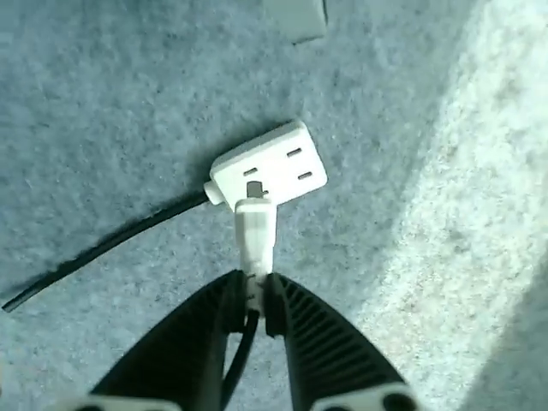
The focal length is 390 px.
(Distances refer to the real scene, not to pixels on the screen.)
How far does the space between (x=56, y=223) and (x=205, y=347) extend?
0.147 meters

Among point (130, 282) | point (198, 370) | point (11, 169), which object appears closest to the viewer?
point (198, 370)

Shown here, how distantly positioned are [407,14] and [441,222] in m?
0.104

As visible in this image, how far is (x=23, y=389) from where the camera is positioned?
0.790ft

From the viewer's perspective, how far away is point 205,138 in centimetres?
18.4

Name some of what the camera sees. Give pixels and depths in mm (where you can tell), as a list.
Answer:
- plug [254,226]
- outlet [272,165]: 172 mm

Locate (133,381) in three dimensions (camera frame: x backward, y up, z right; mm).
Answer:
(-79, -36, -31)

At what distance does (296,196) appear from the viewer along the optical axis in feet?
0.588

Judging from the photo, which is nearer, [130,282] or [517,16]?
[517,16]

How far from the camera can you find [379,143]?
0.188 metres

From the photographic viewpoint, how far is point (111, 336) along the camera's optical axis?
22.7 centimetres

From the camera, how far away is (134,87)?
0.568ft

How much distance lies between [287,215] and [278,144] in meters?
0.046

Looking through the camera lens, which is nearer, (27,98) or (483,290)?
(27,98)

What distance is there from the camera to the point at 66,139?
0.181 meters

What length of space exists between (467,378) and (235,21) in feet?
0.835

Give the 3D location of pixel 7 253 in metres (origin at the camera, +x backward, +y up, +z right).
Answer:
(-0.203, -0.025, -0.145)

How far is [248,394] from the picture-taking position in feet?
0.812
